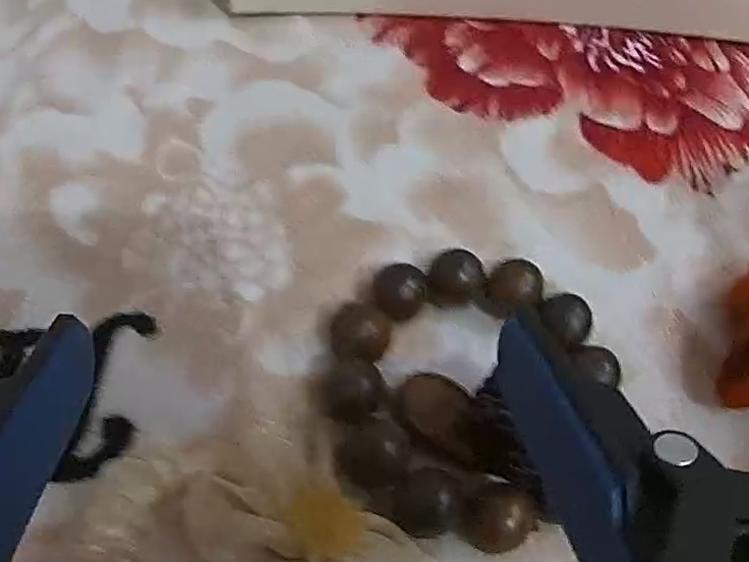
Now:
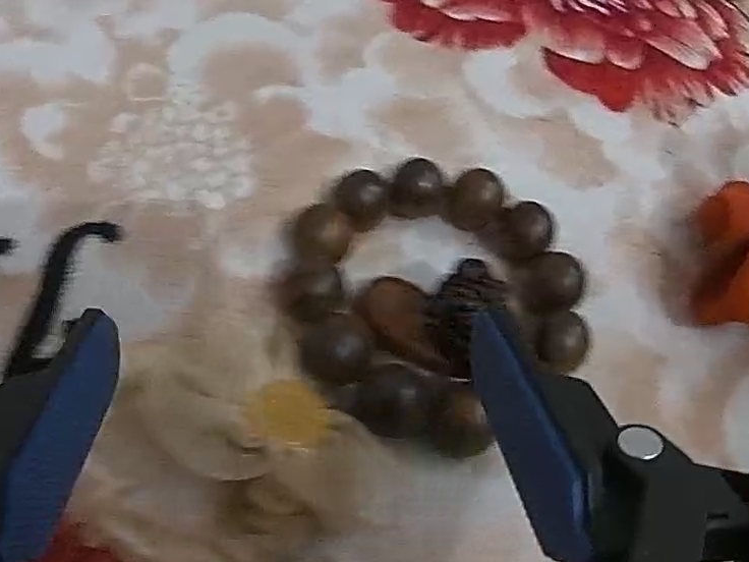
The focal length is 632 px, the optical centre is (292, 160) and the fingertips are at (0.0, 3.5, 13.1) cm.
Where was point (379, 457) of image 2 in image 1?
[414, 556]
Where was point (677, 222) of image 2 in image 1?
[709, 303]
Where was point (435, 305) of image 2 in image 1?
[472, 413]
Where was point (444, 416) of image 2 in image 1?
[478, 517]
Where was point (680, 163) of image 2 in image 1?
[714, 236]
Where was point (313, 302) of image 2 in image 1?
[351, 406]
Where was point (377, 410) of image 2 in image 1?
[413, 513]
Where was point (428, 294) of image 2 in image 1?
[465, 392]
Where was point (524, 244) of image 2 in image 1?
[562, 337]
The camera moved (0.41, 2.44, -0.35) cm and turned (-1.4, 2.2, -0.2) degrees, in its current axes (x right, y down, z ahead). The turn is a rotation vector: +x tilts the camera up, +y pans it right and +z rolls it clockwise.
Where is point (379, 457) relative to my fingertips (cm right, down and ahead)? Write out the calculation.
Match in image 1: (414, 556)
Lens distortion: too large to triangulate
Depth by eye ≈ 14.2 cm
Right of the camera ≈ 2.1 cm
Down from the camera ≈ 7.3 cm
Offset = (right, down, depth) - fingertips = (2.1, 7.3, 14.2) - (0.0, 3.5, 13.1) = (2.1, 3.8, 1.1) cm
If I closed now, would that point be between the fingertips? no
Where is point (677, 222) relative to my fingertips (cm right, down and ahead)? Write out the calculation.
Match in image 1: (709, 303)
Lens distortion: too large to triangulate
Depth by eye ≈ 19.7 cm
Right of the camera ≈ 13.9 cm
Down from the camera ≈ 2.3 cm
Offset = (right, down, depth) - fingertips = (13.9, 2.3, 19.7) - (0.0, 3.5, 13.1) = (13.9, -1.2, 6.6) cm
If I closed now, would that point be between the fingertips? no
